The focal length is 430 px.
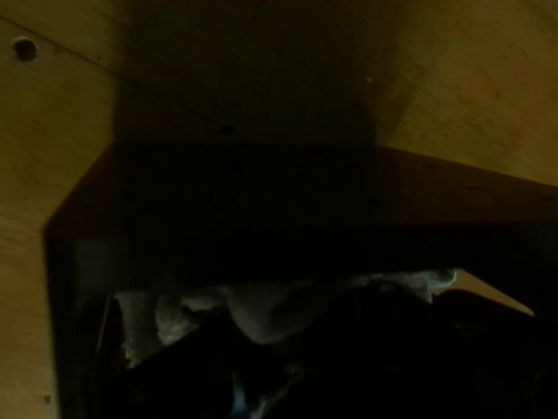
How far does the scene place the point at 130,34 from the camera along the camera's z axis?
0.602 feet

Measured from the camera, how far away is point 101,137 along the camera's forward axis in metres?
0.191

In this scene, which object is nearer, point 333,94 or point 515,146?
point 333,94

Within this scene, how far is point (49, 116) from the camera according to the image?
18.3 centimetres

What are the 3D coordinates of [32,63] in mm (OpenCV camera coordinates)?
(-104, -62, 176)

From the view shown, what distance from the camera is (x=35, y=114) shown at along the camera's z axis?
181 millimetres

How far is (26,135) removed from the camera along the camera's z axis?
18.2 centimetres

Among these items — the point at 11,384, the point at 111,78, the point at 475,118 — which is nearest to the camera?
the point at 111,78

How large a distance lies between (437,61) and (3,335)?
0.843ft

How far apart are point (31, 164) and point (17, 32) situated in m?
0.055

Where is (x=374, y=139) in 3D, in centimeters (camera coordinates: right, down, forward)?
(5.0, -3.7, 22.7)

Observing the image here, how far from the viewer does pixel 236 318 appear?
10.9 cm

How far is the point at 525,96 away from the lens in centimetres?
24.4

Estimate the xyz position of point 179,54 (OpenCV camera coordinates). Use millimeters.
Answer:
(-45, -70, 191)

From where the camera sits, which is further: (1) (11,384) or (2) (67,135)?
(1) (11,384)

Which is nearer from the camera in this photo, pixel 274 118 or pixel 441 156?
pixel 274 118

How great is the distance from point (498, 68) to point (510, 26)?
22 mm

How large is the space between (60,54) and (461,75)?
0.197m

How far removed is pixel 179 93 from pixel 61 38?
0.053 m

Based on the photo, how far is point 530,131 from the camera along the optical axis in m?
0.252

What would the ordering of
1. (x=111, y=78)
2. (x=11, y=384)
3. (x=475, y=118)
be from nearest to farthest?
(x=111, y=78) < (x=11, y=384) < (x=475, y=118)

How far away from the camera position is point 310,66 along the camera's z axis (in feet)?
0.682

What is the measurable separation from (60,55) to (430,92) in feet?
0.591
